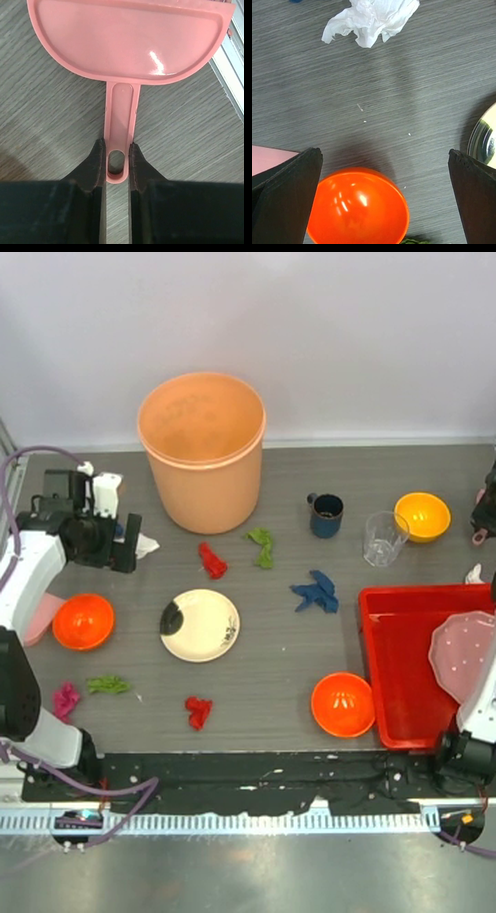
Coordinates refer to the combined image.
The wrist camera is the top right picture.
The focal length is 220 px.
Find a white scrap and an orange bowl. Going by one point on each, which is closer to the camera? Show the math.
White scrap: at (371, 15), depth ≈ 20.2 cm
Orange bowl: at (357, 211), depth ≈ 25.9 cm
Comparison: 20.2 < 25.9
Closer to the camera: white scrap
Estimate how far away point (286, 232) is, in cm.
9.7
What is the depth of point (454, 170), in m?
0.135
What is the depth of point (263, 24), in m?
0.228
